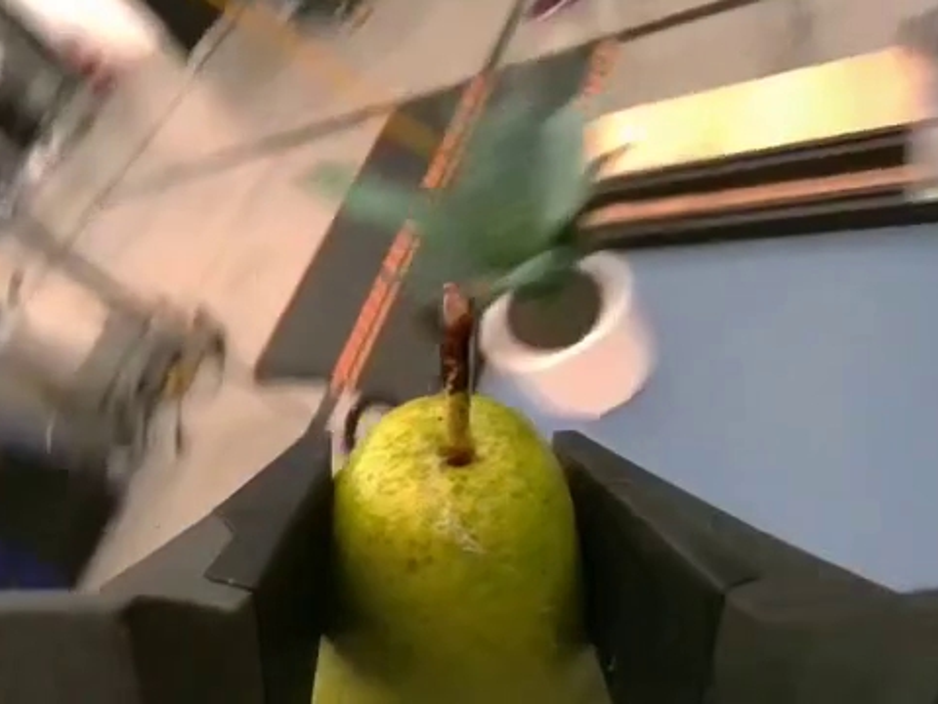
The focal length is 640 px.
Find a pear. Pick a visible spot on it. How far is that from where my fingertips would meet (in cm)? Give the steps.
Where the fingertips would meet: pixel (445, 469), depth ~ 11.0 cm
Pear: pixel (456, 568), depth ~ 7.8 cm
Ahead = object depth - fingertip depth = 7.8 - 11.0 = -3.2 cm
Right of the fingertips ~ -0.1 cm
Down from the fingertips ~ 0.7 cm
Total distance = sqrt(ahead**2 + right**2 + down**2) = sqrt((-3.2)**2 + (-0.1)**2 + 0.7**2) = 3.3 cm
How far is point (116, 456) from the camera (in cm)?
245.8
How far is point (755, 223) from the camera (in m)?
0.43
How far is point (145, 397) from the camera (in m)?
2.67
